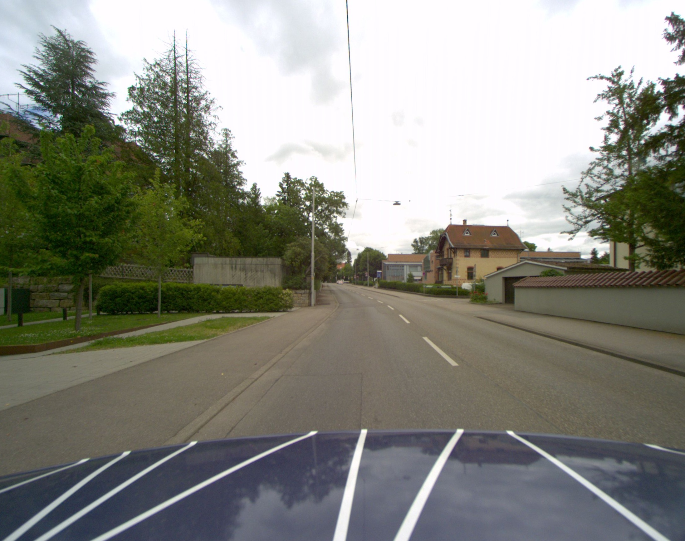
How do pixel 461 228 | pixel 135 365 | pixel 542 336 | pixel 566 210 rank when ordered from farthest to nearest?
1. pixel 461 228
2. pixel 566 210
3. pixel 542 336
4. pixel 135 365

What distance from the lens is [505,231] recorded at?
1826 inches

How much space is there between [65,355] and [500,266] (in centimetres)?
4849

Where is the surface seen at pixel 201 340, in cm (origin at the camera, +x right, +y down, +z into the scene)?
(-415, 212, 876)

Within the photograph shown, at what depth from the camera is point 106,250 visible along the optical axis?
30.8 feet

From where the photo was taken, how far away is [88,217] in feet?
29.3

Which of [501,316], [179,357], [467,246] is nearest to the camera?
[179,357]

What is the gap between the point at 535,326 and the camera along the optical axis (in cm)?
1033

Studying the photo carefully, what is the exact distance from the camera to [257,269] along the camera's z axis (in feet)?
66.7

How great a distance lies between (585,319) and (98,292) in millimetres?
22604

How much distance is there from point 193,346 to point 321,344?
3.43 m

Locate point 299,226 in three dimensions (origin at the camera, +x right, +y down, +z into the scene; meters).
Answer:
(-6.39, -6.74, 45.45)

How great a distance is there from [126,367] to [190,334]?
12.7 feet

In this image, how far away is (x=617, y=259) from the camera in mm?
20077

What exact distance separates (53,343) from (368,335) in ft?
29.5

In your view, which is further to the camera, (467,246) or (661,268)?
(467,246)

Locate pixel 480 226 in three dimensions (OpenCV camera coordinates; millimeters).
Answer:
(23538, -7403, 46846)

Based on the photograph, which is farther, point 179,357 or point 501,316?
point 501,316

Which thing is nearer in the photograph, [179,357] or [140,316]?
[179,357]

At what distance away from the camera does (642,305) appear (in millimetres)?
7786

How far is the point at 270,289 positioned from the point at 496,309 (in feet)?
46.9

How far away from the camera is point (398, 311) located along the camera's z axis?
1684 centimetres

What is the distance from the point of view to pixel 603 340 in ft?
24.2
